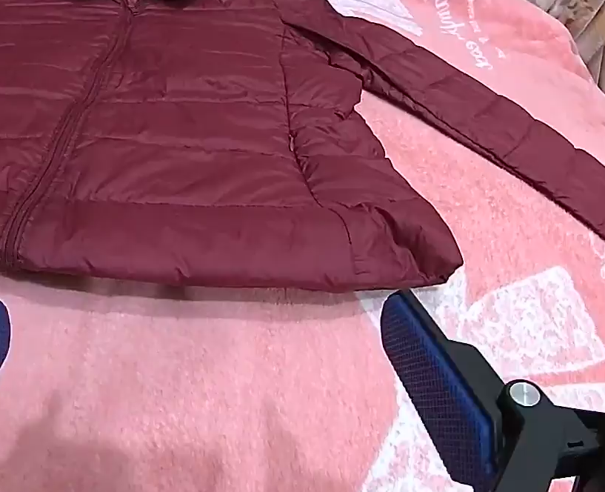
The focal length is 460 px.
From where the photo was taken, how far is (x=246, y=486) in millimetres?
191

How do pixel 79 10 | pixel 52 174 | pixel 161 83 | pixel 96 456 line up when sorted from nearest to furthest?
pixel 96 456 < pixel 52 174 < pixel 161 83 < pixel 79 10

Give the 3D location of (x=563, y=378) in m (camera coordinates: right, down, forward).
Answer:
(0.181, 0.094, 0.267)

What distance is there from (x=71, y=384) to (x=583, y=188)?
454 millimetres

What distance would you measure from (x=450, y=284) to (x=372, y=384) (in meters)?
0.094

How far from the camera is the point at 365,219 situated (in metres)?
0.273

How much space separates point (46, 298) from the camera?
0.221m

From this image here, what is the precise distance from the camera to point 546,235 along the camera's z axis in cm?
35.0

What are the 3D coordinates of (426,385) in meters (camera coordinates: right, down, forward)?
(0.029, 0.032, 0.098)

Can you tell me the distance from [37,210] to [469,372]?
21.6 centimetres

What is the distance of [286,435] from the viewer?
21.2cm

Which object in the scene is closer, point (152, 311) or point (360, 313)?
point (152, 311)

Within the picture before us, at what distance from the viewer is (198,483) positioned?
186 millimetres

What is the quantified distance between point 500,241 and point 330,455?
209 mm

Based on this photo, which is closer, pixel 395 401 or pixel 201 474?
pixel 201 474

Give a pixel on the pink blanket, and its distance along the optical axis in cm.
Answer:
(195, 451), 19.5 cm

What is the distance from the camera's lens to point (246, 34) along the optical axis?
439mm

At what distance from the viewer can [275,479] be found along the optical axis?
19.6 cm
